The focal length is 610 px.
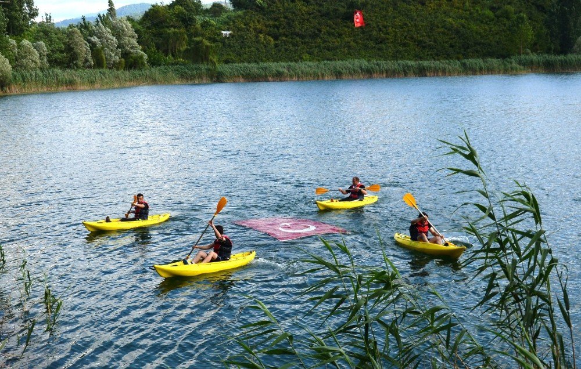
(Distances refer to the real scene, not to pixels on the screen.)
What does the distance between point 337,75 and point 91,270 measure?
214 ft

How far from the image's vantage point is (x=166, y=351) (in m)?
10.8

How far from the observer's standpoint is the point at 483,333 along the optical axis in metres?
11.1

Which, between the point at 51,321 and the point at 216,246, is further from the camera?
the point at 216,246

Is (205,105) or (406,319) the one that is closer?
(406,319)

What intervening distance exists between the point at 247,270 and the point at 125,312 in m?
3.28

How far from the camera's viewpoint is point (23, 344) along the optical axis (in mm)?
11094

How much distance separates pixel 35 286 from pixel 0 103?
153 feet

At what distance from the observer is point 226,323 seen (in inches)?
468

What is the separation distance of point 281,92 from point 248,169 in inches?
1536

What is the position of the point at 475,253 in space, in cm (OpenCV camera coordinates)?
(249, 93, 822)

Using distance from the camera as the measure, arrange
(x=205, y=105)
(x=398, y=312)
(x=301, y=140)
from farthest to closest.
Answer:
(x=205, y=105), (x=301, y=140), (x=398, y=312)

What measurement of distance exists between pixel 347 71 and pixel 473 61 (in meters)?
16.1

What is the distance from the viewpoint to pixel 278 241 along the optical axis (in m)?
16.7

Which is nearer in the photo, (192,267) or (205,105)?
(192,267)

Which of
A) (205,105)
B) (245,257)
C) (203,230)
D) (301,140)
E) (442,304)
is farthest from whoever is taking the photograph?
(205,105)

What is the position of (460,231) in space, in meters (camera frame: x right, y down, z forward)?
(4.98, 1.39, 17.92)

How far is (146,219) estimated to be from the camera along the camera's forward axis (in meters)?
18.6

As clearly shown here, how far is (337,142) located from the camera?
1378 inches

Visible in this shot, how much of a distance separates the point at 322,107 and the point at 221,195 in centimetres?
3057

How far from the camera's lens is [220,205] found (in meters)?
15.0

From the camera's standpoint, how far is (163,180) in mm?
25797

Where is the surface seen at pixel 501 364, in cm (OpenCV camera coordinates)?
(343, 293, 996)
